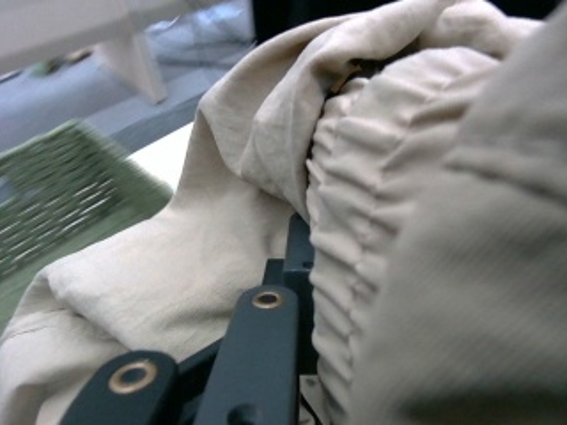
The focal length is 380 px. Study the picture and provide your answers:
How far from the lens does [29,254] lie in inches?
18.20

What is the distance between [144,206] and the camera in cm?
46.6

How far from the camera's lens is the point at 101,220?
496 millimetres

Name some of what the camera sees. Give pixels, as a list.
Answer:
- basket (20, 202)

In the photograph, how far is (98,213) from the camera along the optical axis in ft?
1.644
